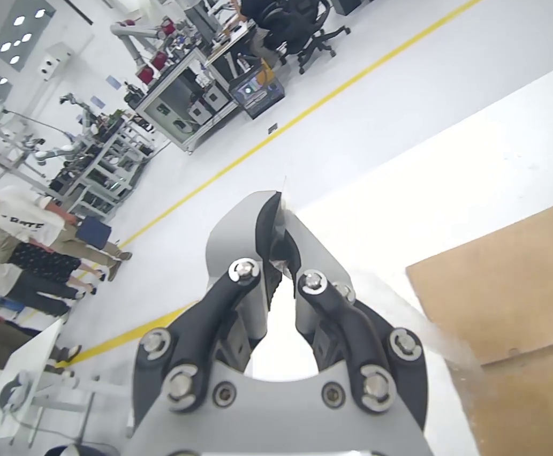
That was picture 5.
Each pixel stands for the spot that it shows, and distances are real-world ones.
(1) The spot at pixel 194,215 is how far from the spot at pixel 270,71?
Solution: Close to 1.69 m.
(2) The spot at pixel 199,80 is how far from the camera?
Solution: 3.38 m from the camera.
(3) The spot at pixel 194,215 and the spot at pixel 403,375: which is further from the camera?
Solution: The spot at pixel 194,215 is further.
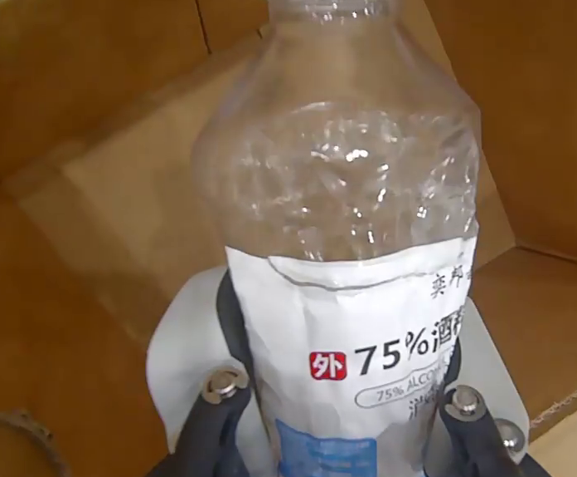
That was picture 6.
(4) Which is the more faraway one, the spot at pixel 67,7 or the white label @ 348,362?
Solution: The spot at pixel 67,7 is the more distant one.
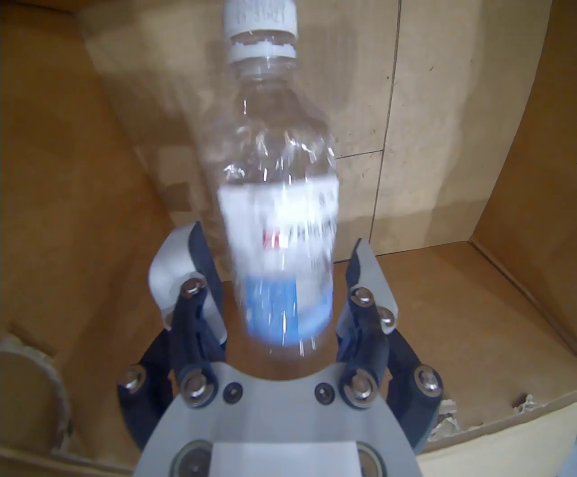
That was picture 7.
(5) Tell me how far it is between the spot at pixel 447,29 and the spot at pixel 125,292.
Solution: Straight line: 0.24 m.
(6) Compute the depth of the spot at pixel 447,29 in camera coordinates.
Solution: 0.11 m or so.
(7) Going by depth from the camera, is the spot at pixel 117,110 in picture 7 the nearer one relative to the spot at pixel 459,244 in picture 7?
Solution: yes
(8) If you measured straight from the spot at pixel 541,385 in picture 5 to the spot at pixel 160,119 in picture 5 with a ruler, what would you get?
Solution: About 3.79 m apart.
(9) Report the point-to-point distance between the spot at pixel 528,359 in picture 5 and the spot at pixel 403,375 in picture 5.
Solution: ~0.24 m
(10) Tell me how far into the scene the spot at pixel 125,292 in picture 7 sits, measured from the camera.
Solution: Depth: 0.12 m.
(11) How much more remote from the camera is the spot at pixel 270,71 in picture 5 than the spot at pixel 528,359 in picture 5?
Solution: Roughly 2.38 m.
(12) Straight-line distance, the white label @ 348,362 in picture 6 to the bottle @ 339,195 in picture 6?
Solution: It's about 0.04 m.
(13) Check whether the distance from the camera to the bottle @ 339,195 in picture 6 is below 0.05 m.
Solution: no
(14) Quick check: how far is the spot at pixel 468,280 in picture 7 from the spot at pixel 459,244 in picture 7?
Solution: The distance is about 0.05 m.
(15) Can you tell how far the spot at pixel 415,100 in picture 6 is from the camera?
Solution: Approximately 0.08 m.
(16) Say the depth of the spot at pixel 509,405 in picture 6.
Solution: Its depth is about 0.08 m.
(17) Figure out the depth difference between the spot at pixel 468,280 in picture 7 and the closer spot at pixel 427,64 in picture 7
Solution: Estimated 0.06 m.
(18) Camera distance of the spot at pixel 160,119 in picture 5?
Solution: 3.21 m, roughly.
